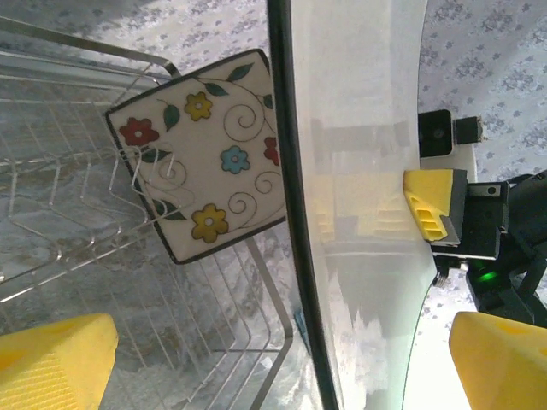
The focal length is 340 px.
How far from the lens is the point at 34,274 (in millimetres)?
306

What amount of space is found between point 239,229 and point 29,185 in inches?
8.89

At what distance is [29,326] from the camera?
0.289 m

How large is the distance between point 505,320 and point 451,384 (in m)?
0.844

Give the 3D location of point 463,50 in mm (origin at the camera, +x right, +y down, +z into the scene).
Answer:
(358, -298, 638)

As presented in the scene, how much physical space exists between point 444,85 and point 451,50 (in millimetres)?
65

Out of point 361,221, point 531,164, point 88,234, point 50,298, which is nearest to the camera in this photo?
point 361,221

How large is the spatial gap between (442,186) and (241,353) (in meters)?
0.419

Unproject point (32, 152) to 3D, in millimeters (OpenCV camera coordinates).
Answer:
(-253, -55, 342)

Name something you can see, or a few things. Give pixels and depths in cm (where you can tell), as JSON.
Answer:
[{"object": "flower-printed plate", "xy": [205, 167], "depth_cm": 42.5}, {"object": "square cream plate", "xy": [358, 171]}]

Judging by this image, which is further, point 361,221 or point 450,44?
point 450,44

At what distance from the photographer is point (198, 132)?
42.2 centimetres

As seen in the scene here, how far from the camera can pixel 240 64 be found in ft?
1.361

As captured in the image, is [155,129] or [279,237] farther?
[279,237]

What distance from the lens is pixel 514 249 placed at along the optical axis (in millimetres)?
327

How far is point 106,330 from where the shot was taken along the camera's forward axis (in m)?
0.090

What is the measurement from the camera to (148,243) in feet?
1.434

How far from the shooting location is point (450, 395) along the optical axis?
2.493 ft
